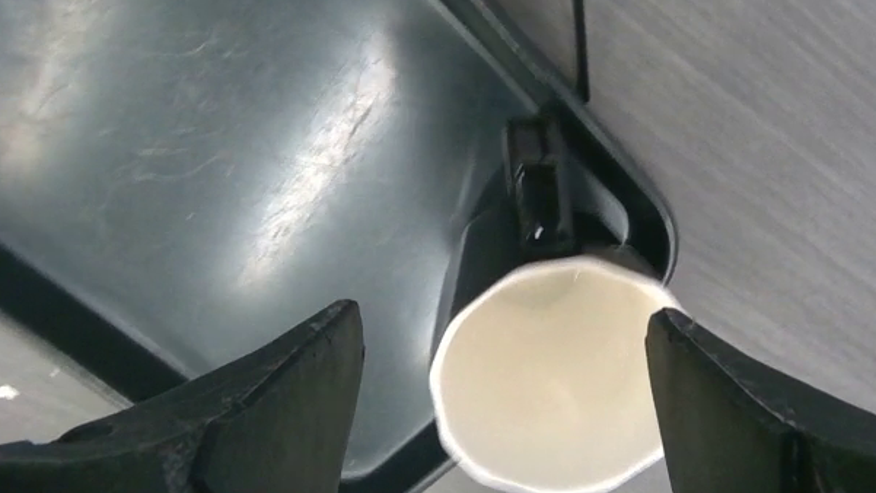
The forward distance from the fingertips along the approach axis to the black tray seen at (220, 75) is 5.4 inches.
The white cup seen at (538, 374) is located 2.6 inches from the end effector's fingertips.
Relative to the jaws, the side-to-side position of the black tray is 4.6 inches to the left.
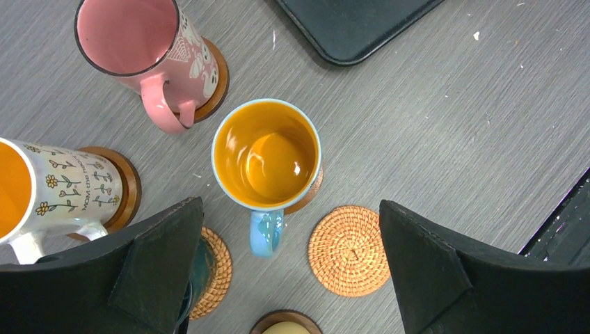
The forward distance from the fingertips along the approach axis to the brown coaster seen at (216, 291) is 1.1 inches.
The flowered white cup seen at (60, 182) is located 8.7 inches from the end effector's fingertips.
Relative to the jaws, the side-to-side position of the blue cup seen at (265, 149) is 1.2 inches to the left.
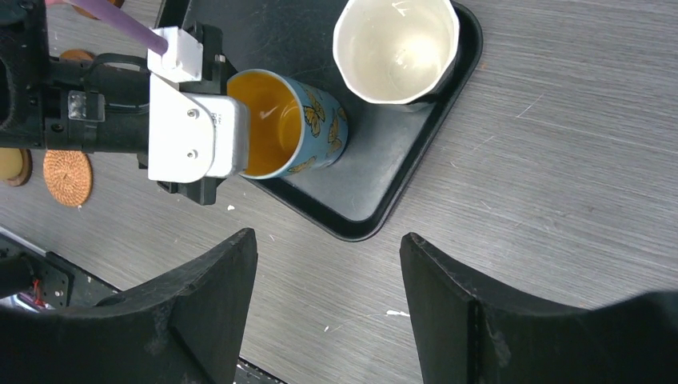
The forward distance from the fingertips along the approach axis to the white cup is 6.6 inches.
The black tray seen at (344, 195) is located 8.9 inches from the end effector's fingertips.
Relative to the jaws, the side-to-side position of the white cup is 1.9 inches to the right.
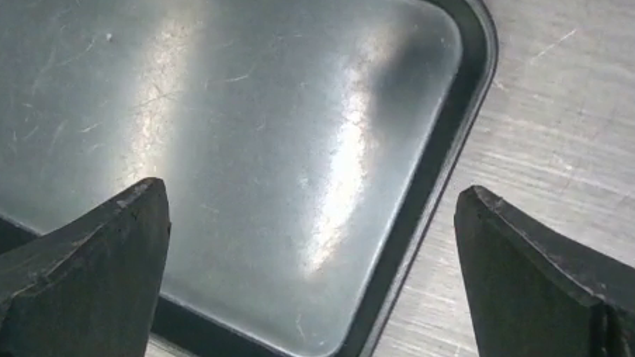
The forward distance from the fingertips along the approach axis to the black tray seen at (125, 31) is 6.9 inches.
Relative to the jaws, the side-to-side position of the black tray is 4.2 inches to the left.
